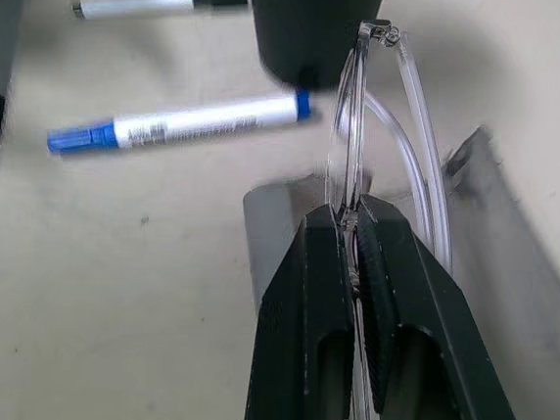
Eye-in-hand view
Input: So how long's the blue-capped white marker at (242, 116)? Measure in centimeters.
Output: 12.8 centimeters.
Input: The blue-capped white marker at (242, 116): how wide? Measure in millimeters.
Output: 15 millimeters.
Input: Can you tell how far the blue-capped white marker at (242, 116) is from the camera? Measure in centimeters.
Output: 19.8 centimeters.
